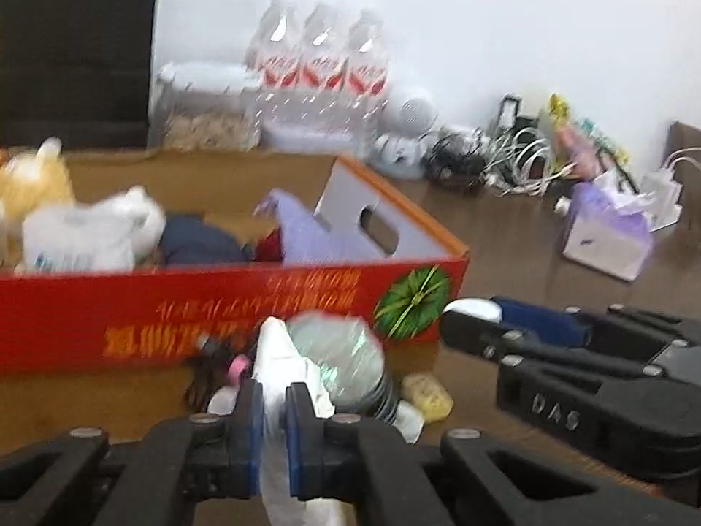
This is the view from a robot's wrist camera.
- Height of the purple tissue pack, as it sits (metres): 0.072
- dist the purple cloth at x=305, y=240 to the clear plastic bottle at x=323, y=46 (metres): 0.403
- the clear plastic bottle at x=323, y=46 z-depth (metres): 0.702
